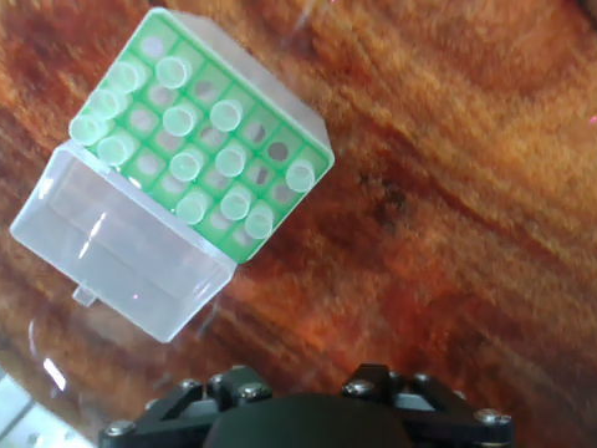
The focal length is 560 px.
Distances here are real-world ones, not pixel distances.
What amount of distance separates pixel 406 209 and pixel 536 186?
4.04 inches

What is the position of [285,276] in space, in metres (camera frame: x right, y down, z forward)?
(-0.011, 0.044, 0.471)

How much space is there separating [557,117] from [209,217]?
27.7cm

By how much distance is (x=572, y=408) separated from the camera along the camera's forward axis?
501mm

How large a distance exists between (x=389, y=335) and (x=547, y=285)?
13.8 cm

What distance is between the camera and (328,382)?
0.504 metres

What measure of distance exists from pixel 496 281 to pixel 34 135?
1.267 ft

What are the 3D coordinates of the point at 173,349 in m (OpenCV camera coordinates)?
(-0.109, 0.109, 0.498)

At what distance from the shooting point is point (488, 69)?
0.408 meters

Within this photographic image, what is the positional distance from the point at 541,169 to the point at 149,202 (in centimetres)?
29.6

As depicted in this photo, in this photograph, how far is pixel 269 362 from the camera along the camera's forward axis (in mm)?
500

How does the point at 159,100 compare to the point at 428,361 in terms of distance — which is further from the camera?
the point at 428,361

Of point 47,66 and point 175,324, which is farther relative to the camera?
point 47,66

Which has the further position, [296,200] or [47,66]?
[47,66]

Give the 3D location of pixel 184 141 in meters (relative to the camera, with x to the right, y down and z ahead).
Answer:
(-0.060, -0.043, 0.296)

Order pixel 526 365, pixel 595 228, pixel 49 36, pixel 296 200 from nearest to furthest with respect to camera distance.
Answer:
pixel 296 200, pixel 49 36, pixel 595 228, pixel 526 365

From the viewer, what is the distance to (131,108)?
29.0 centimetres

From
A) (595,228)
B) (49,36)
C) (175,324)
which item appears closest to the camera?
(175,324)

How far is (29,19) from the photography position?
409mm

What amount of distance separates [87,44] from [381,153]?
0.230 metres

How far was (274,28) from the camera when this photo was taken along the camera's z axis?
40.4 cm

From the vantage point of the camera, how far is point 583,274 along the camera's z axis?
458 millimetres

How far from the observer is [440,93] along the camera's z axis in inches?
16.35
